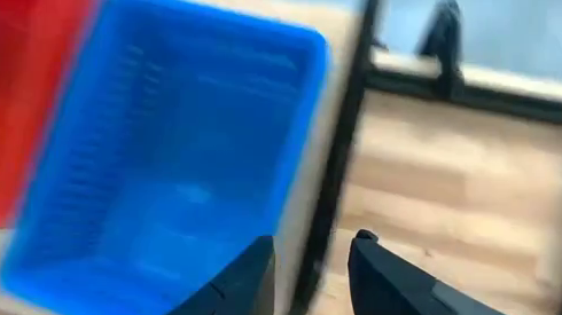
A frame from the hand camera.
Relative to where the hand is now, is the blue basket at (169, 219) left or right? left
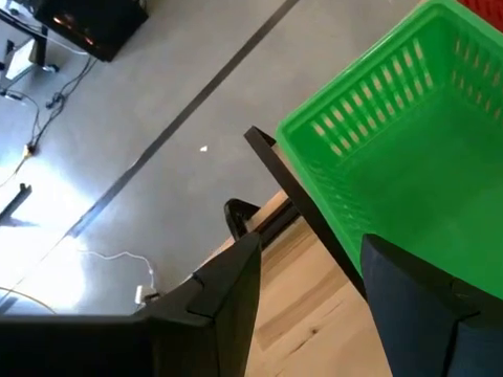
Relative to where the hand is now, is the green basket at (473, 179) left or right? right
